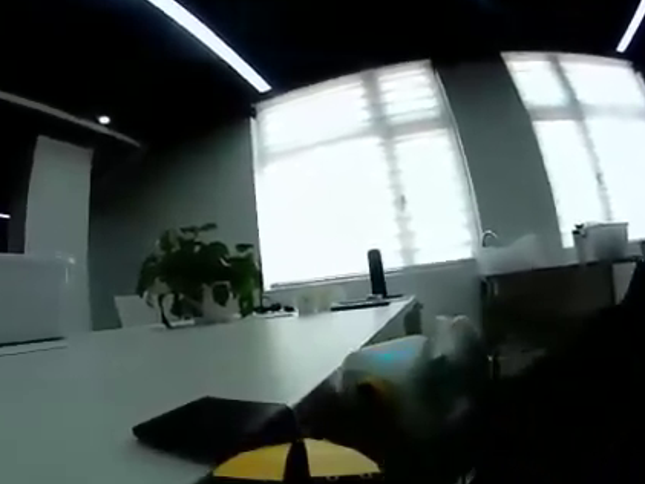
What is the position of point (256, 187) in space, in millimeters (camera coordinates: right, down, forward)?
(-575, -490, 2808)

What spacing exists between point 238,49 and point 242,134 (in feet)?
3.30

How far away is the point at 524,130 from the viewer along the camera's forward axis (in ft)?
7.18

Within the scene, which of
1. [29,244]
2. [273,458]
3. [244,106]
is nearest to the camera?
[273,458]

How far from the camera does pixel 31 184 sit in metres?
2.04

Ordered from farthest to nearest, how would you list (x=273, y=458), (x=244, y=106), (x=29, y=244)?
1. (x=244, y=106)
2. (x=29, y=244)
3. (x=273, y=458)

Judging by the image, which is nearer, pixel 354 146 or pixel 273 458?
pixel 273 458

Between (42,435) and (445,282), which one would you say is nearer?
(42,435)

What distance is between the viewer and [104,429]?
10.9 centimetres

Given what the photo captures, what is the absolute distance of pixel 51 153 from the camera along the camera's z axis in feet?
7.46

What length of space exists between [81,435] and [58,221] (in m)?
3.29

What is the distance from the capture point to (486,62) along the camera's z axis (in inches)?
92.51

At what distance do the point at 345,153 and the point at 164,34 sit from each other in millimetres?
1929

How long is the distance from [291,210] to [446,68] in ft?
6.34

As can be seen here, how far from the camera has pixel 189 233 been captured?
1.05 metres

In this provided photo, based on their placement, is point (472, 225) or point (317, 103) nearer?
point (472, 225)

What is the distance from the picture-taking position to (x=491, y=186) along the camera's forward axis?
2233 mm

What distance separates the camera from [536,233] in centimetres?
207.5

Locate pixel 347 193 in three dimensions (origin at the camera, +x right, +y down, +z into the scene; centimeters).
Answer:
(20.0, -39.2, 260.5)

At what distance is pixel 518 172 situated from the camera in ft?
7.13

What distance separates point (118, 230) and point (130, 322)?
2.54 m

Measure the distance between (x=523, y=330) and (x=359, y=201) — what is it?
61.23 inches

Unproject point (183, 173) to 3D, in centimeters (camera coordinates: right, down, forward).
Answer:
(-142.3, -74.2, 309.4)
